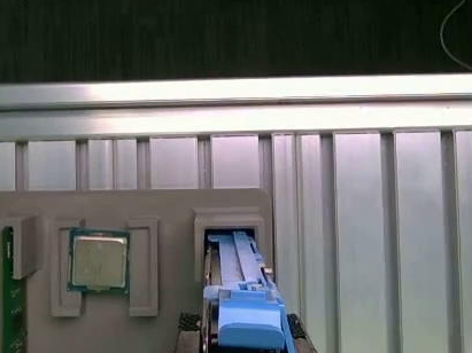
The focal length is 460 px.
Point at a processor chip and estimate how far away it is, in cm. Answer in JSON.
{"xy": [99, 253], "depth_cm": 27.1}
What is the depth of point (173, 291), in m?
0.28
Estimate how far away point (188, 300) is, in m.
0.28
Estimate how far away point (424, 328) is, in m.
0.29
